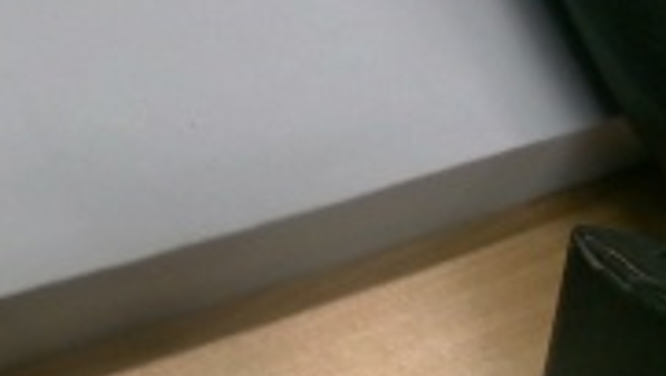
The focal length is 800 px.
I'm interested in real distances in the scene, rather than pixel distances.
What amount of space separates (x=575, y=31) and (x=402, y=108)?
47 millimetres

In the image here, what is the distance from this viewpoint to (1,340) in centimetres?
11.7

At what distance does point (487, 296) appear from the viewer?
15.3cm

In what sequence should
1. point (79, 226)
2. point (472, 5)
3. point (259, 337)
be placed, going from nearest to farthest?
1. point (79, 226)
2. point (259, 337)
3. point (472, 5)

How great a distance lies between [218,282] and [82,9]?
0.190ft

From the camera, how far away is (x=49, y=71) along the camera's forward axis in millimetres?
136

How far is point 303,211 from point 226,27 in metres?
0.043

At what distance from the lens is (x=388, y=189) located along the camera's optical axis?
0.456 feet

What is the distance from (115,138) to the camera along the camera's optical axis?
0.130 m

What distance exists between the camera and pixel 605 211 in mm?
171

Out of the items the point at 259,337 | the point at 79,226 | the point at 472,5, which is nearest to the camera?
the point at 79,226

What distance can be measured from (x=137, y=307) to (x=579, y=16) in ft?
0.324

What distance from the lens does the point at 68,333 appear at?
12.4 cm

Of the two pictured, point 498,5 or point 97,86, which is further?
point 498,5

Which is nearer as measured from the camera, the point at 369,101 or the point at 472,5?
the point at 369,101

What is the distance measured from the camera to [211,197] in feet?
0.417

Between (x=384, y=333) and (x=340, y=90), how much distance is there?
44mm

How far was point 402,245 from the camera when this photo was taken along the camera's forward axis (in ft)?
0.515

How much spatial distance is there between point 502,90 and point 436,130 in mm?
18

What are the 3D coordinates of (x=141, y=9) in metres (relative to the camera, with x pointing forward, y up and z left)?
(0.151, 0.034, 0.036)

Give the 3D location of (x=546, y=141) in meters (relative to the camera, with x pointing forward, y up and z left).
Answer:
(0.153, 0.008, -0.037)

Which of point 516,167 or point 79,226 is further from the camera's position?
point 516,167

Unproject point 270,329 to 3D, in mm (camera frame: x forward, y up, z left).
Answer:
(141, -25, 11)
